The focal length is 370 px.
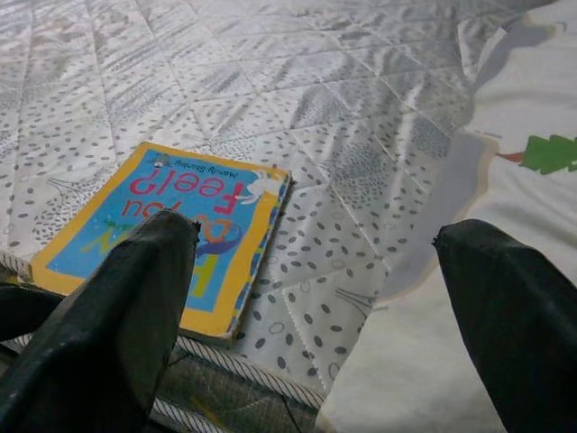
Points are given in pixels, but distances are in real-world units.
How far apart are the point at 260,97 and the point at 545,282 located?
48.3cm

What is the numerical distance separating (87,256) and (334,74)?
43.6 cm

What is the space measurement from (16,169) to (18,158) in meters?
0.020

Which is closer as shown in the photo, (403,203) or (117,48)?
(403,203)

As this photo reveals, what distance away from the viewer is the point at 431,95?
546 mm

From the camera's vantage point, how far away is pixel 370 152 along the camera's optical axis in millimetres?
438

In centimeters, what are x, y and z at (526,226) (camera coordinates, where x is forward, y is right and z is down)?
(20.0, 13.1, 0.7)

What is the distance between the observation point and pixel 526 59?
32.9 cm

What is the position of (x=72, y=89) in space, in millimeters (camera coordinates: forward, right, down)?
(505, -297, -171)

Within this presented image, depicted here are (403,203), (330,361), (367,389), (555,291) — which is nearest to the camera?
(555,291)

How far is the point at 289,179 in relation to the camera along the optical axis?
0.390 m

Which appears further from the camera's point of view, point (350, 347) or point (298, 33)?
point (298, 33)

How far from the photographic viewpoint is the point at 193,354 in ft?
0.868

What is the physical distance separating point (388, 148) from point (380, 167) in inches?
1.58

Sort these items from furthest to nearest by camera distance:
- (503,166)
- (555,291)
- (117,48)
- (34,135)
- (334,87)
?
(117,48), (334,87), (34,135), (503,166), (555,291)

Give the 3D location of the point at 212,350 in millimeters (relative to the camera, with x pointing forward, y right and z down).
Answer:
(264, -54, 98)

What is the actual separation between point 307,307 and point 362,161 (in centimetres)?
20.2

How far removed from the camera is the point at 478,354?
0.083 meters

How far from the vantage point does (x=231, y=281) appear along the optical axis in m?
0.290

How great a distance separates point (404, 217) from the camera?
14.48 inches

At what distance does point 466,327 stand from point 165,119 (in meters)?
0.447

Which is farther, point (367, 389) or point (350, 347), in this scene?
point (350, 347)

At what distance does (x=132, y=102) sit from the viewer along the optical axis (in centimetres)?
48.7
